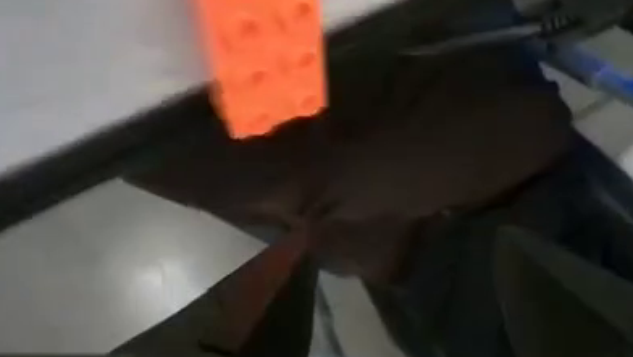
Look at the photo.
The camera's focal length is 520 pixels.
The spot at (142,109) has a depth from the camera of 16.9 centimeters.
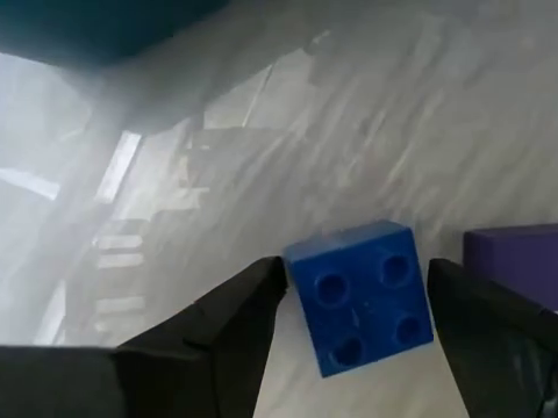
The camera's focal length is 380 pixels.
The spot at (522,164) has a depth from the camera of 11.3 centimeters.
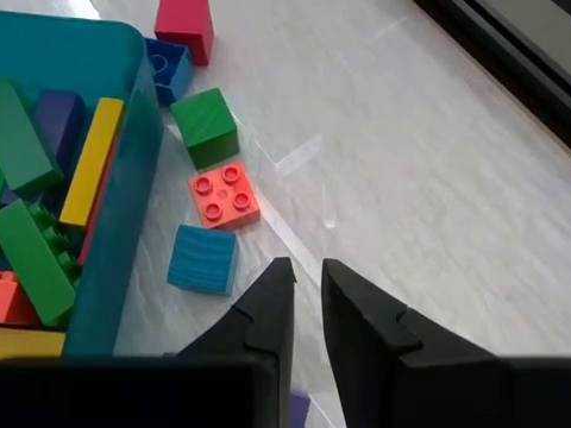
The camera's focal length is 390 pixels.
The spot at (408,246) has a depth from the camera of 23.3 centimeters.
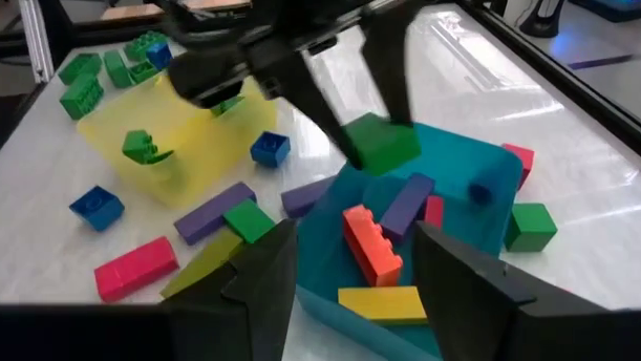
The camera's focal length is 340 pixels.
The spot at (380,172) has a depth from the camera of 19.3 centimeters.
